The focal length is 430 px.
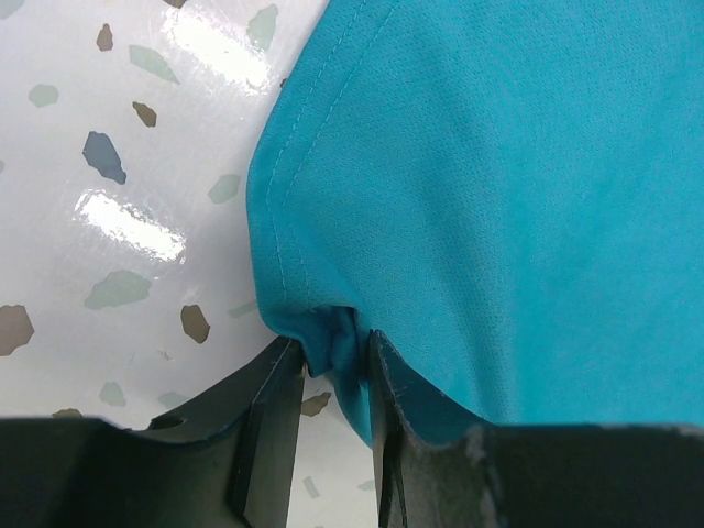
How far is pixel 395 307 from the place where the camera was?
0.154 metres

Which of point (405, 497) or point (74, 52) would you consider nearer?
point (405, 497)

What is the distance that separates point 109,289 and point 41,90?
5.9 cm

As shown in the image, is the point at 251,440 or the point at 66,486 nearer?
the point at 66,486

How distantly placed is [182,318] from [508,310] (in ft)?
0.381

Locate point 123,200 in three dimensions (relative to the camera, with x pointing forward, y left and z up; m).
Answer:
(0.129, 0.072, 0.020)

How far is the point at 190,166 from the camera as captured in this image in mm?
131

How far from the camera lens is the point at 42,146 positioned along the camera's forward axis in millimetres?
122

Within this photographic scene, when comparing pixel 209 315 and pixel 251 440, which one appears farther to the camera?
pixel 209 315

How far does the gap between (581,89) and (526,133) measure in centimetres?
2.5

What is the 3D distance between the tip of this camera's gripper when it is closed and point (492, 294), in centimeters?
5.9

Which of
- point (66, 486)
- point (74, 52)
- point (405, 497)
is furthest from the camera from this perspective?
point (74, 52)

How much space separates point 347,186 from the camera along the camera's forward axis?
0.141 meters

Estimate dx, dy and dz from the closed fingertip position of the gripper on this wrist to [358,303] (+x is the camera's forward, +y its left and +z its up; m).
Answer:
(0.002, -0.008, 0.012)

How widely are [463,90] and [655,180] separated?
0.286 ft

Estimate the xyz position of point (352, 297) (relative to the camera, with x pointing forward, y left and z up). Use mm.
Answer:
(149, 2, -10)

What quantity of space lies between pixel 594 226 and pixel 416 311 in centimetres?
7.6

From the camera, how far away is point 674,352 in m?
0.185

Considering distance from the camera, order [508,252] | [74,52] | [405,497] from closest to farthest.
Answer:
1. [405,497]
2. [74,52]
3. [508,252]

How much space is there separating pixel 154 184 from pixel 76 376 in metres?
0.068

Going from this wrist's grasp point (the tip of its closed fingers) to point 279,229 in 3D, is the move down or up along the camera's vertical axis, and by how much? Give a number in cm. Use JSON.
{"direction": "up", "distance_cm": 3.7}

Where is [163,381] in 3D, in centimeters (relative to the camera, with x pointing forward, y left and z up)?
(14.4, 6.6, -3.8)

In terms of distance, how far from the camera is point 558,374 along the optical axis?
17.5cm

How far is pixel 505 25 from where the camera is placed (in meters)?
0.139

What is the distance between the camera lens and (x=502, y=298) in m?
0.158

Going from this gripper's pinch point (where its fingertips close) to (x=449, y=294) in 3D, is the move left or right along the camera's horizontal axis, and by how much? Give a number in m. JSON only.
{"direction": "right", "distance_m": 0.041}

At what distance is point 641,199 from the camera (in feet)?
0.539
